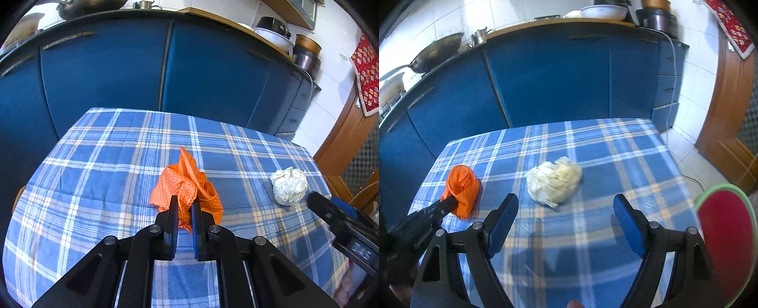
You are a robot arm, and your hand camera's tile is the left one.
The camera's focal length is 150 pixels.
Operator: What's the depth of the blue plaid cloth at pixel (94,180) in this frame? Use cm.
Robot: That's 15.5 cm.
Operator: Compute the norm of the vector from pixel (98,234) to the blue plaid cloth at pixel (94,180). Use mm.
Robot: roughly 70 mm
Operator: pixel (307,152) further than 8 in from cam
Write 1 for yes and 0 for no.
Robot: 1
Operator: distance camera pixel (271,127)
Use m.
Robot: I'd estimate 0.829 m.
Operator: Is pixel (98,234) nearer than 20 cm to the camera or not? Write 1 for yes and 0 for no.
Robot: 1
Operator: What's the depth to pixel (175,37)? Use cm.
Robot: About 29.7 cm from the camera.
